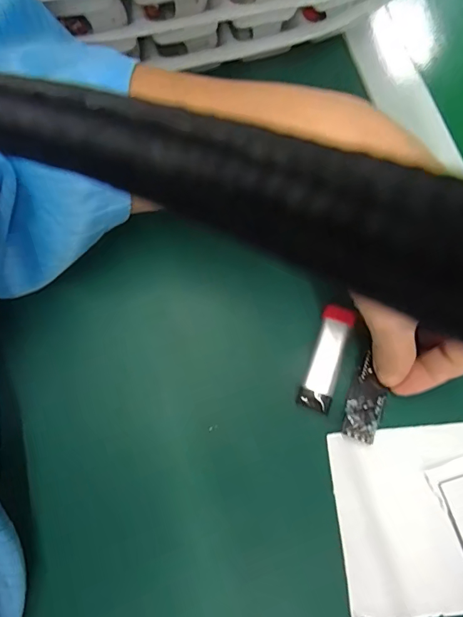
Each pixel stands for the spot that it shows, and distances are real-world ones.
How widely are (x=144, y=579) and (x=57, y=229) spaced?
20.3 cm

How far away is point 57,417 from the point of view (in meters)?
0.255

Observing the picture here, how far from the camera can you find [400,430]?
0.706 feet

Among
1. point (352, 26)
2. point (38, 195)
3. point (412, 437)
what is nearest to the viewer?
point (38, 195)

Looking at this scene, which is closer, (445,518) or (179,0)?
(445,518)

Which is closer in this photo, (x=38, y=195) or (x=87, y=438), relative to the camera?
(x=38, y=195)

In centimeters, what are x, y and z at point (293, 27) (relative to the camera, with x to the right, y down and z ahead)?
(4.0, -18.1, 27.5)

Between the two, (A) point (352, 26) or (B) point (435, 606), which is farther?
(A) point (352, 26)

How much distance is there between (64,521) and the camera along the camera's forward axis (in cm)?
25.2

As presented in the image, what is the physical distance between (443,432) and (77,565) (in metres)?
0.215

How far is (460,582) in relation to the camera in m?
0.193

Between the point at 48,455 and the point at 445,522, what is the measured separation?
0.710ft

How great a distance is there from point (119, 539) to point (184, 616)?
56 mm

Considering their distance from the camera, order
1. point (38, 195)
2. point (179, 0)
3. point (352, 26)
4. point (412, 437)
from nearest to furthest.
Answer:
1. point (38, 195)
2. point (412, 437)
3. point (179, 0)
4. point (352, 26)

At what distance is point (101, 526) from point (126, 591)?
0.123 ft

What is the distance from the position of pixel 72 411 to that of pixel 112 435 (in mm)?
29

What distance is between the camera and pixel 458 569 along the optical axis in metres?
0.195

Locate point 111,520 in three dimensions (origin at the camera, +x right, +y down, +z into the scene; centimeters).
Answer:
(-7.3, 12.9, 25.9)

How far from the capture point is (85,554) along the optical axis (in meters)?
0.249

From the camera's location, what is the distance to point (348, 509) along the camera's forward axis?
0.204 metres

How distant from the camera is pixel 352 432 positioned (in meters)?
0.210

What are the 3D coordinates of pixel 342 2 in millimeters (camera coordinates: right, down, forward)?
(69, -190, 266)

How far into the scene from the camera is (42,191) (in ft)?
0.612
